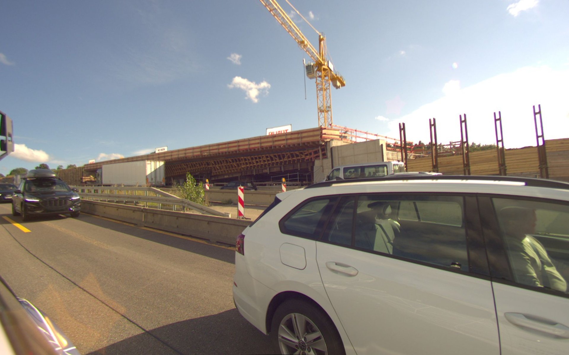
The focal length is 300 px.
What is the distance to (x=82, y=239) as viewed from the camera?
7903mm

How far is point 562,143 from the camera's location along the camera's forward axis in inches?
682

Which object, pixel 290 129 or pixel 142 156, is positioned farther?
pixel 142 156

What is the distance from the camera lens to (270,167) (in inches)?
1348

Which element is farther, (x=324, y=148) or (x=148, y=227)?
(x=324, y=148)

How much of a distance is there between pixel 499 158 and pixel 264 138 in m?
20.6

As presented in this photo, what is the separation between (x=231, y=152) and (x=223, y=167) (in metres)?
8.67

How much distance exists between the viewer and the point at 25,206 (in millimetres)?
11567

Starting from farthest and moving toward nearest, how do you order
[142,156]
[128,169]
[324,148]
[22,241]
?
[142,156] > [128,169] > [324,148] > [22,241]

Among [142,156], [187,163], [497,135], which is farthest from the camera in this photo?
[142,156]

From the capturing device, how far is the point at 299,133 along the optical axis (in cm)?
2900

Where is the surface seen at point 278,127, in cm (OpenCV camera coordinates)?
(-21, -492, 3085)

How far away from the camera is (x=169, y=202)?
13.4m

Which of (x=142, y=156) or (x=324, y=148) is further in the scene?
(x=142, y=156)

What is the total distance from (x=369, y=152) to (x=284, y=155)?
37.7ft

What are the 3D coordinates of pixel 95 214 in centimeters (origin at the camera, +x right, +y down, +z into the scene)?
(-790, 160, 1268)

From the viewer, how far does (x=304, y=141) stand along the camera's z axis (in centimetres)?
2858

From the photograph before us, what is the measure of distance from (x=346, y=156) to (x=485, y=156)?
1052cm

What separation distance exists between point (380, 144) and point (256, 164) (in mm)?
15744

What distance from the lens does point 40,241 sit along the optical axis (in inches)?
304

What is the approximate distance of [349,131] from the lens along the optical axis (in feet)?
98.5

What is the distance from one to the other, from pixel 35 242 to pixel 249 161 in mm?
29317

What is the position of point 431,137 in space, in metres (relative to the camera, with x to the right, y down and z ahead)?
(11.12, -2.79, 21.76)
